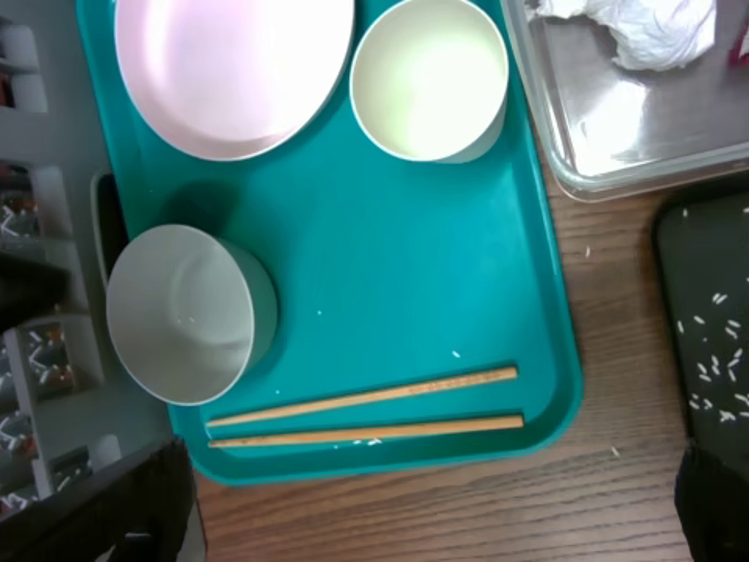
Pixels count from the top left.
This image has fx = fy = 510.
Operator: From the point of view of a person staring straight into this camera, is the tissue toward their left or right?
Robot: left
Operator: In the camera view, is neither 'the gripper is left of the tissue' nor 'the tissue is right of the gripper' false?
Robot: yes
